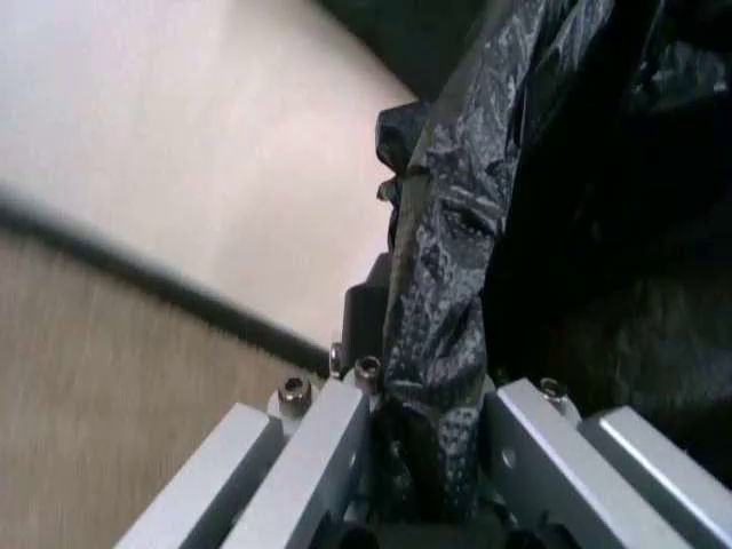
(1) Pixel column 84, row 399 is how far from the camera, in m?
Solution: About 0.439 metres.
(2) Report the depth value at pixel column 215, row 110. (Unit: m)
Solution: About 0.397 metres.
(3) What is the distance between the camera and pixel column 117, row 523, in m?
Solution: About 0.406 metres.
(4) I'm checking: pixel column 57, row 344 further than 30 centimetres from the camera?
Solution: Yes.
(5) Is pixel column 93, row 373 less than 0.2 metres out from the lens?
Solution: No.
